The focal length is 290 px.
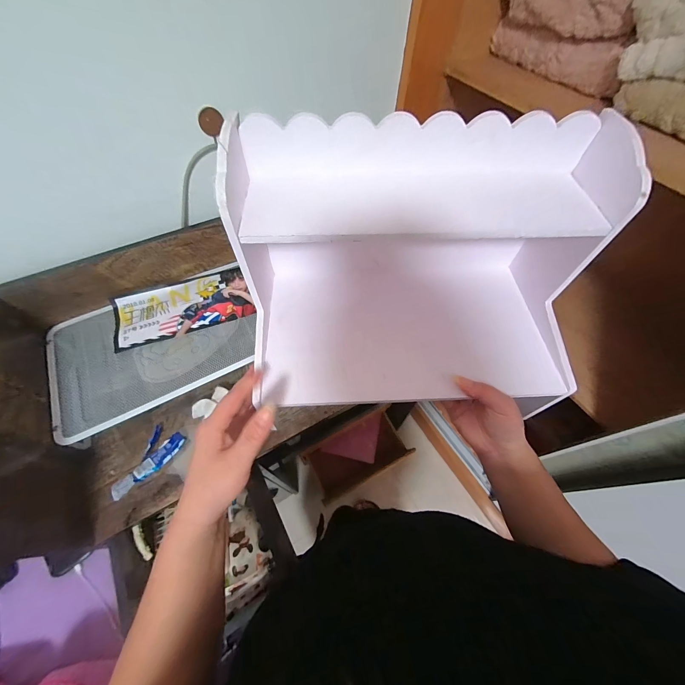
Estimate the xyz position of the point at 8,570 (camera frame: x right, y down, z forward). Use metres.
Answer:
(-0.716, 0.488, 0.625)

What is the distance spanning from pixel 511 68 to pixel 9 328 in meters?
1.148

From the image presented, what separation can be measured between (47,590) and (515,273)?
1.102 m

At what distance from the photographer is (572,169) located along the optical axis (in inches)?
12.31

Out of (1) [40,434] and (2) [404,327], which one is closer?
(2) [404,327]

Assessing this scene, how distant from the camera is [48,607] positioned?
61.2 cm

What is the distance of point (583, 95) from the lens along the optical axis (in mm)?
591

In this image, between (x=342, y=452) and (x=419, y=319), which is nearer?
(x=419, y=319)

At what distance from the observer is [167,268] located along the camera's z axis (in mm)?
640

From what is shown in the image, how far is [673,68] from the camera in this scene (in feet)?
1.531

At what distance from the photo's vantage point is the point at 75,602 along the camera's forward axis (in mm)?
620

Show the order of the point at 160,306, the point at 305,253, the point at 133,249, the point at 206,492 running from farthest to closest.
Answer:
the point at 160,306 > the point at 133,249 > the point at 305,253 > the point at 206,492

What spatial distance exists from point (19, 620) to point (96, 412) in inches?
19.52

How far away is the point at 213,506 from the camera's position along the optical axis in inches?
10.16

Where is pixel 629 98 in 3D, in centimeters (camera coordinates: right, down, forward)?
(49.3, -41.9, 50.1)

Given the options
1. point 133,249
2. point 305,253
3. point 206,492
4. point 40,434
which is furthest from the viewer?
point 133,249

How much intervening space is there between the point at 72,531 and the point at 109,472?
23.2 cm

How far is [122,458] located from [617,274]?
3.984 feet

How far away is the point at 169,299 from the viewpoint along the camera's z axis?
2.116 ft

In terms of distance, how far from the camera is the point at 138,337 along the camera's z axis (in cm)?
58.6

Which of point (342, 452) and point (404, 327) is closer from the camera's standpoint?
point (404, 327)

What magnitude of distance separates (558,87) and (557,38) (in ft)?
0.271

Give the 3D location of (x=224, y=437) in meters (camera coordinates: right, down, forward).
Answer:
(-0.111, 0.089, 0.275)
